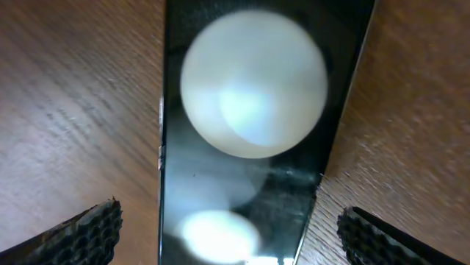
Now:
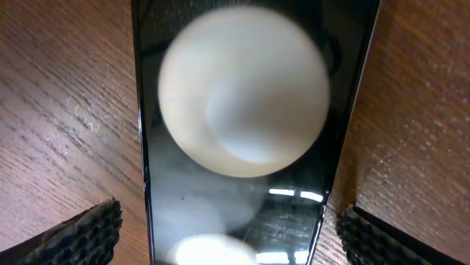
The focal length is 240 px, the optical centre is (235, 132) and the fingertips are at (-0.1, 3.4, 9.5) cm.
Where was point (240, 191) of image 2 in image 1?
[245, 171]
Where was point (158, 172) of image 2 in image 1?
[174, 151]
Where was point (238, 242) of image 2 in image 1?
[240, 219]
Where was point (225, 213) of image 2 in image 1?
[230, 191]
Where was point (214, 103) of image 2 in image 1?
[229, 94]
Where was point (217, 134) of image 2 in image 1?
[229, 119]
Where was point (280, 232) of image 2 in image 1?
[278, 210]
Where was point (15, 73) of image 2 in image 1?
[49, 57]
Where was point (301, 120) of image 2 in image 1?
[302, 109]
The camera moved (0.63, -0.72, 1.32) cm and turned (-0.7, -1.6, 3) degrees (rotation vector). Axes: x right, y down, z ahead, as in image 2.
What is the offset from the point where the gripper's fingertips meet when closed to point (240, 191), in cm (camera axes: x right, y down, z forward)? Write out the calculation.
In image 1: (245, 171)
Lens distortion: small
Without the rotation = (245, 171) rotated by (0.7, 1.6, -3) degrees = (254, 167)
Parallax in y = 167 - 191 = -24 px
Pixels from centre = 167 - 132 = 35 px
Depth = (focal length × move down - pixels from centre × move ahead) / parallax = (240 × (-0.72) - 35 × 1.32) / (-24) = (-172.8 - 46.2) / (-24) = -219 / (-24) = 9.1 cm
Right of the camera = (x - centre x) × depth / focal length = (240 - 235) × 9.1 / 240 = 0.2 cm
Down from the camera = (y - centre y) × depth / focal length = (191 - 132) × 9.1 / 240 = 2.2 cm
From the fingertips = (right, down, depth) - fingertips = (0.2, 2.2, 9.1) - (-0.1, 3.4, 9.5) = (0.3, -1.2, -0.4) cm
Between the fingers? maybe
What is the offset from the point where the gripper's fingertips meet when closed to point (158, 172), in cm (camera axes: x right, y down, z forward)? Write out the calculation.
In image 1: (174, 151)
Lens distortion: small
Without the rotation = (174, 151) rotated by (0.7, 1.6, -3) degrees = (182, 151)
Parallax in x = 182 - 158 = 24 px
Pixels from centre = 182 - 235 = -53 px
Depth = (focal length × move right - pixels from centre × move ahead) / parallax = (240 × 0.63 - (-53) × 1.32) / 24 = (151.2 - (-69.96)) / 24 = 221.16 / 24 = 9.2 cm
Right of the camera = (x - centre x) × depth / focal length = (158 - 235) × 9.2 / 240 = -3.0 cm
Down from the camera = (y - centre y) × depth / focal length = (172 - 132) × 9.2 / 240 = 1.5 cm
From the fingertips = (right, down, depth) - fingertips = (-3.0, 1.5, 9.2) - (-0.1, 3.4, 9.5) = (-2.9, -1.9, -0.3) cm
Between the fingers? maybe
